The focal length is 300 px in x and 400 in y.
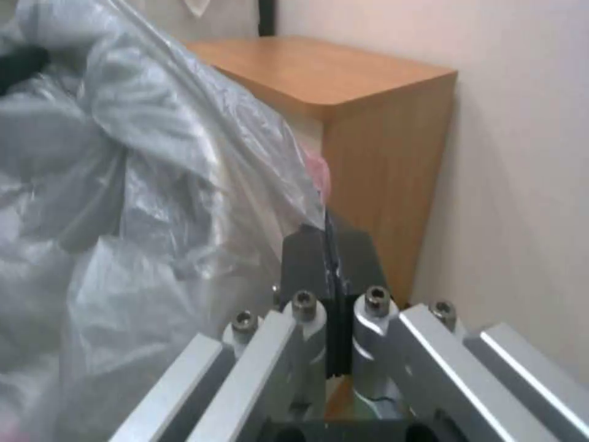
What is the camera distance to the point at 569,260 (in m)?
0.479

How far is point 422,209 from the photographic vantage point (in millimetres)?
578

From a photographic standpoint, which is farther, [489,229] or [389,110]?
[489,229]

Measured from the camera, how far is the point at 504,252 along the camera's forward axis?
54.4 cm

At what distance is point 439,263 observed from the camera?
0.640m

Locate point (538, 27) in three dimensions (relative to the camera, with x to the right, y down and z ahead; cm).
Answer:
(35.3, -20.9, 42.7)

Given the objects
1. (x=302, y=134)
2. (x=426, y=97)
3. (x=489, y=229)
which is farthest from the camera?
(x=489, y=229)

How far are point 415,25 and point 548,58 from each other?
0.209 meters

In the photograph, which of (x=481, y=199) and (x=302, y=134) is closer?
(x=302, y=134)

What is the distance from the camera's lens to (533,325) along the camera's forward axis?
0.543 metres

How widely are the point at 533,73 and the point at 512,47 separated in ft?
0.141

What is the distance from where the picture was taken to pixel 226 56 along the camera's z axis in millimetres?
476

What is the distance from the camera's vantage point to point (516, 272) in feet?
1.767

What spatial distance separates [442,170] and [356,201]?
284mm

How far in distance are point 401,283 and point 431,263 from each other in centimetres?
8.6

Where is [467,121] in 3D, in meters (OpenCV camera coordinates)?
(0.306, -0.131, 0.526)

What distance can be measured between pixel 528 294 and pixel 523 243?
0.252 feet

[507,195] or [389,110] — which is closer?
[389,110]

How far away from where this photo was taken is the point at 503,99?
0.480 meters

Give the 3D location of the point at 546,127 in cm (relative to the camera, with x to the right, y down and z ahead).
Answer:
(38.5, -10.6, 45.2)

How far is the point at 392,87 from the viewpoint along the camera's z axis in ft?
1.235

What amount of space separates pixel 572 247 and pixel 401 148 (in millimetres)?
312

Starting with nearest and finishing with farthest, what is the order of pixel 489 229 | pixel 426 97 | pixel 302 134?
pixel 302 134 → pixel 426 97 → pixel 489 229
